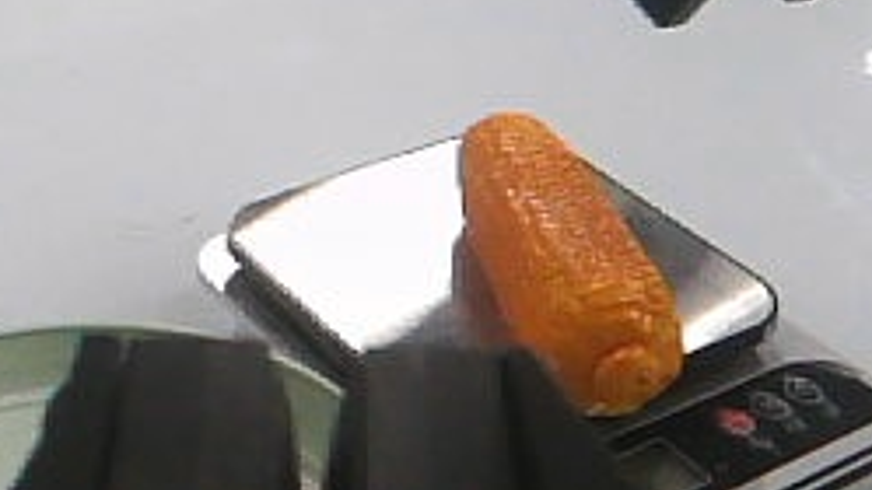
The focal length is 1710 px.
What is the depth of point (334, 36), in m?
0.78
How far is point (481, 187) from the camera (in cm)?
53.4
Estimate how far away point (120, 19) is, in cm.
79.3
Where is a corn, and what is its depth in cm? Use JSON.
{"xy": [579, 288], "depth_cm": 47.1}
